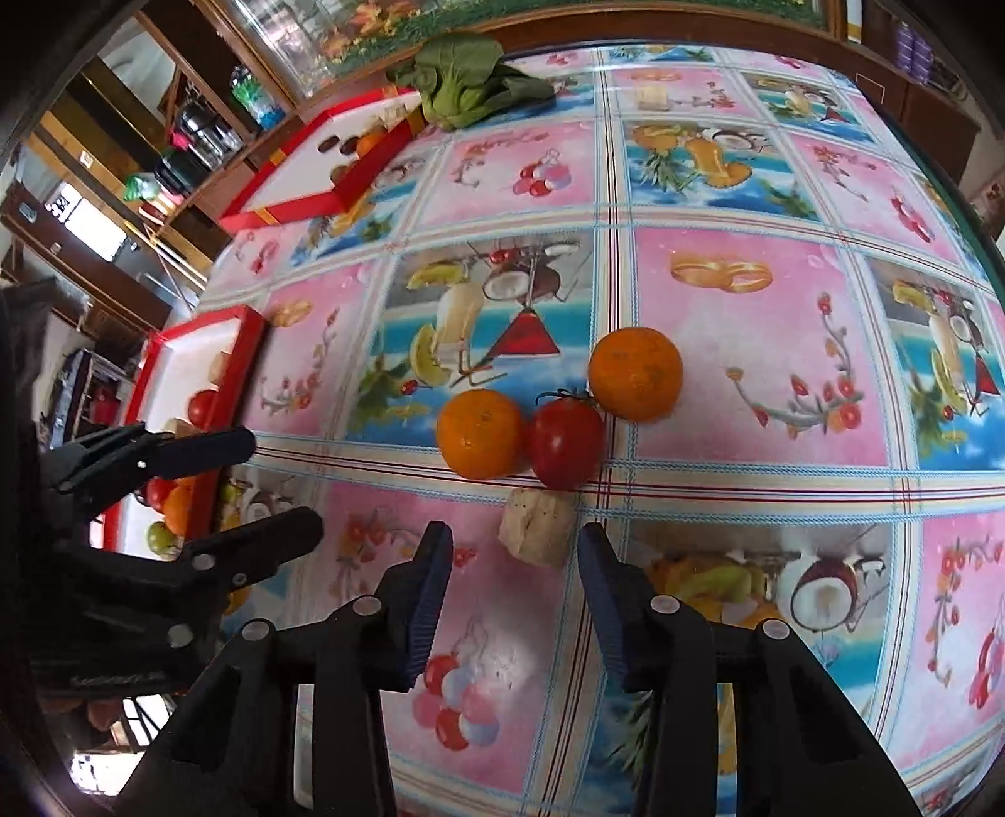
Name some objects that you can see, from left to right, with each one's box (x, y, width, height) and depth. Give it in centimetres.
1. red tomato: [187, 389, 30, 41]; 21.1 cm
2. beige root vegetable piece: [208, 351, 23, 37]; 22.8 cm
3. red and white tray: [219, 85, 207, 149]; 34.1 cm
4. orange fruit: [356, 129, 30, 29]; 27.2 cm
5. red tomato: [423, 654, 37, 42]; 13.8 cm
6. red tomato: [435, 708, 34, 44]; 12.5 cm
7. orange fruit: [436, 389, 87, 91]; 13.7 cm
8. beige root vegetable piece: [499, 488, 76, 79]; 12.2 cm
9. red tomato: [526, 396, 79, 94]; 12.8 cm
10. orange fruit: [588, 327, 95, 95]; 12.7 cm

